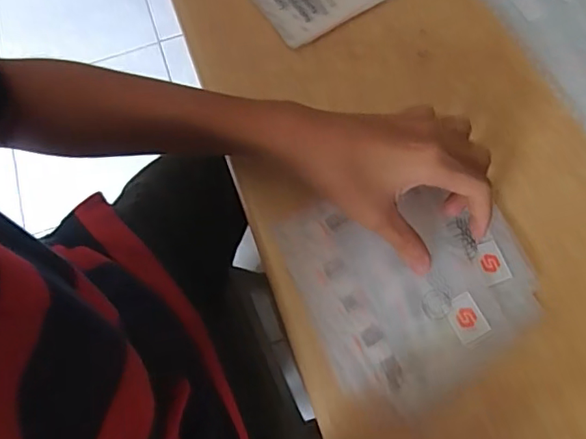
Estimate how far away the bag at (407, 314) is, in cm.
34.8
